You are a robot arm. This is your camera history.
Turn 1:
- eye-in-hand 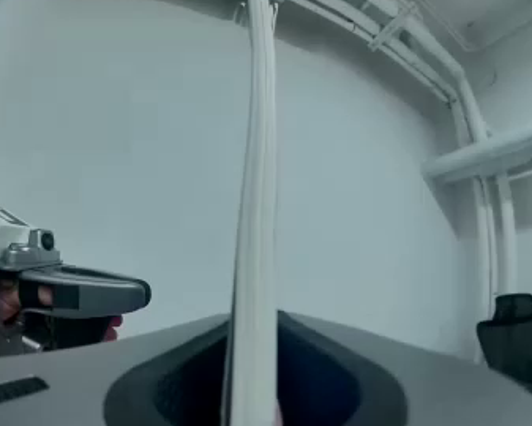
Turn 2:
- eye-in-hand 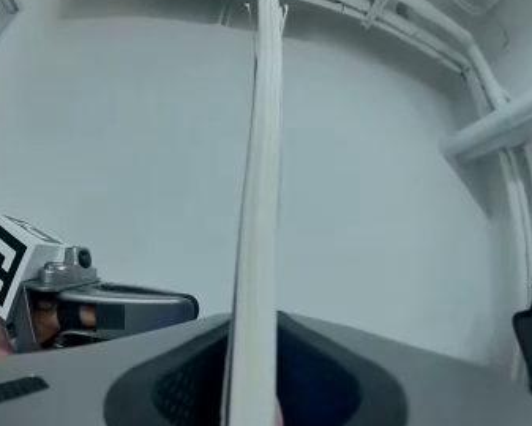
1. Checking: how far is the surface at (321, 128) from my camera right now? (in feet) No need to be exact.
4
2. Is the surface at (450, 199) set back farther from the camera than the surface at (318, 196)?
Yes
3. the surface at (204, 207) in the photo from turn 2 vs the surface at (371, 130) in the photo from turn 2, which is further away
surface at (371, 130) in the photo from turn 2
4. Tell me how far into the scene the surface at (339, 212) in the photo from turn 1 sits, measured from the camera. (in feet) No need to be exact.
4
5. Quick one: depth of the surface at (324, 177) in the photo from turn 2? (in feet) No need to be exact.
3
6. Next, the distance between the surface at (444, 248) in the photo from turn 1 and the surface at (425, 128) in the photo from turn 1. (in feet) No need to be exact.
3
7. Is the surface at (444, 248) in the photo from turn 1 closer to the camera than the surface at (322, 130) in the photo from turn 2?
No
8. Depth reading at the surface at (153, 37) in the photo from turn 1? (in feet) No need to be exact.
3
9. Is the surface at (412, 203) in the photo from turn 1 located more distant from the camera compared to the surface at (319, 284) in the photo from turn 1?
Yes
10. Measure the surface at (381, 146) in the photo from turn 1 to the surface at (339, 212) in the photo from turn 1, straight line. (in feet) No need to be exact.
2
